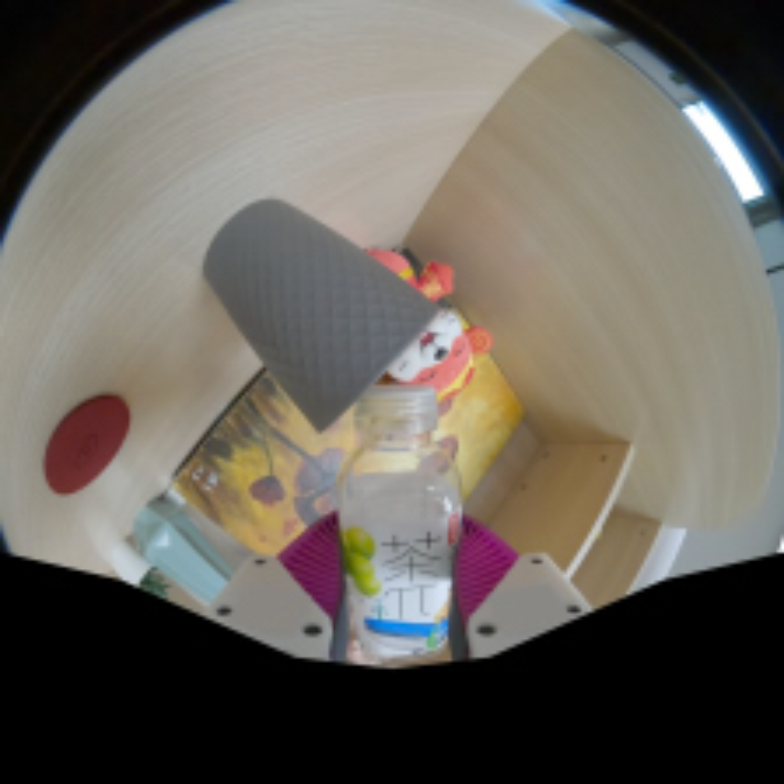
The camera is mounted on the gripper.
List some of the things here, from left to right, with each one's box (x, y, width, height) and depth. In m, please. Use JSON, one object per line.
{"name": "yellow painting", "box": [175, 354, 347, 202], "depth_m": 0.374}
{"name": "red plush toy", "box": [368, 248, 126, 154], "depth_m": 0.364}
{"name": "wooden shelf", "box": [486, 444, 148, 134], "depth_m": 0.454}
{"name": "wooden shelf", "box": [574, 511, 88, 98], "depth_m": 0.493}

